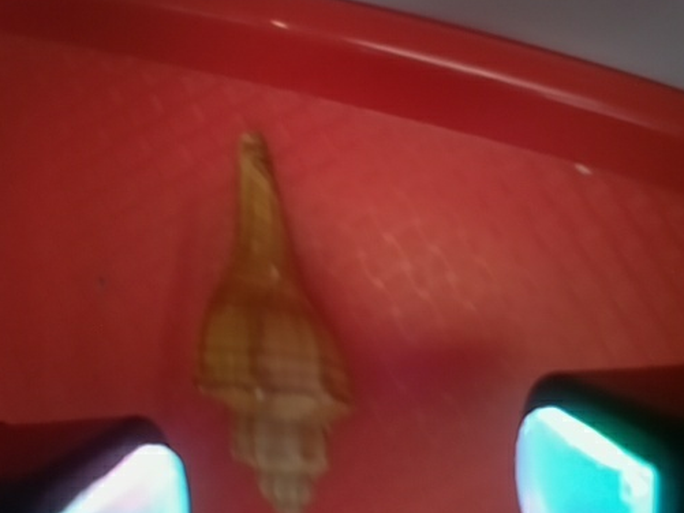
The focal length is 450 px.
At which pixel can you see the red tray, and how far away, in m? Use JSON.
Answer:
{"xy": [515, 325], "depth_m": 0.126}

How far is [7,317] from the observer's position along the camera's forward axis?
0.126 metres

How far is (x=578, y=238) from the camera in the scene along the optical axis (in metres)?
0.128

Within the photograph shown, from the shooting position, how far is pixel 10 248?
0.422 feet

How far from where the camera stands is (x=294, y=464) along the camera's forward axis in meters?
0.095

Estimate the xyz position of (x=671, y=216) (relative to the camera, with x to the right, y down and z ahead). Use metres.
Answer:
(0.100, -0.012, 0.129)

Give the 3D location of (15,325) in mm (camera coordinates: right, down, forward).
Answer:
(-94, 20, 126)

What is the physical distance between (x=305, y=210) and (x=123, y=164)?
0.178ft

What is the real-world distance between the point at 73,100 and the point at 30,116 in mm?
14

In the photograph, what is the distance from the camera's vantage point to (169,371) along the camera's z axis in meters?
0.124

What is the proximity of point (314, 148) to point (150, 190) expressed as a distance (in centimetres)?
4.9

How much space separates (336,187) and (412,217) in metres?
0.023

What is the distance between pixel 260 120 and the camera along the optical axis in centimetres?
13.1

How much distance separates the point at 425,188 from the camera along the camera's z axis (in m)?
0.129

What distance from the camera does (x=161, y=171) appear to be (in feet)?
0.426
